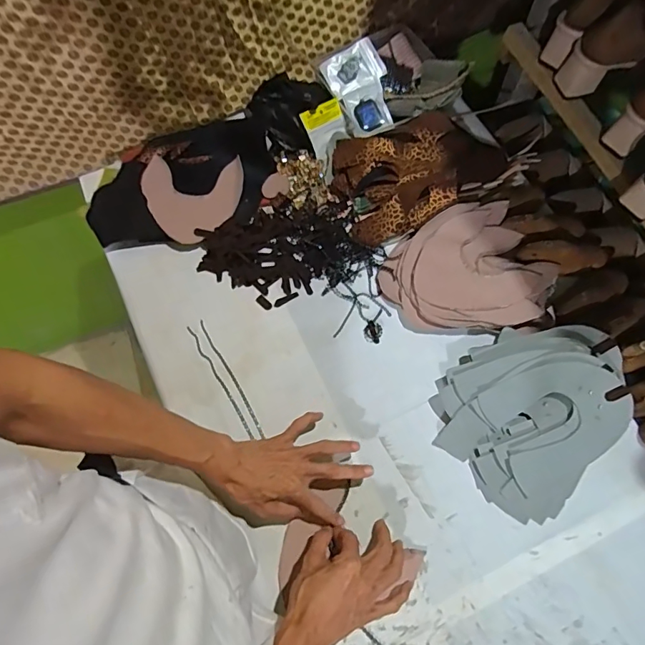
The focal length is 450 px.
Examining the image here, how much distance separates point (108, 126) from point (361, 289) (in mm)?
593

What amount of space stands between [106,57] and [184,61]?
13.0 centimetres

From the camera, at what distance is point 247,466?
0.527 meters

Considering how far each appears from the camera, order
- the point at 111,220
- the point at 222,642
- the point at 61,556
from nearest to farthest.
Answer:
the point at 61,556
the point at 222,642
the point at 111,220

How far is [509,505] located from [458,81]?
0.639 m

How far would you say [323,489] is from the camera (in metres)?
0.608

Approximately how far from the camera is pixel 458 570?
1.885ft

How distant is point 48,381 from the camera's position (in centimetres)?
35.7

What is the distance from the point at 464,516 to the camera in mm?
598

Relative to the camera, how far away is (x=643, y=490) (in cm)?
59.8

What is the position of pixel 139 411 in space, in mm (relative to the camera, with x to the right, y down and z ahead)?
(-169, 82, 420)

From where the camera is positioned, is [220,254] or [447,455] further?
[220,254]

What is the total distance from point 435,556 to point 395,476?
10.7 cm

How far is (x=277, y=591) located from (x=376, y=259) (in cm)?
49.0

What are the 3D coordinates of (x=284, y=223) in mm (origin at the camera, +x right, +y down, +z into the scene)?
(-63, -164, 751)

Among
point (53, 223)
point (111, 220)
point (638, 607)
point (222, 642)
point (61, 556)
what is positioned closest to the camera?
point (61, 556)

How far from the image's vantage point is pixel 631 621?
1.810ft

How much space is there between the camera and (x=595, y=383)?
55.8 cm

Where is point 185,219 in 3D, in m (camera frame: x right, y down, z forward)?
(-0.222, -0.166, 0.736)

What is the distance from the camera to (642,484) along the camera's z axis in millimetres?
600

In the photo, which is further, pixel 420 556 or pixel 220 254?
pixel 220 254

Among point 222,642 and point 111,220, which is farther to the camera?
point 111,220

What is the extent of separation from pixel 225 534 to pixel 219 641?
0.521 feet
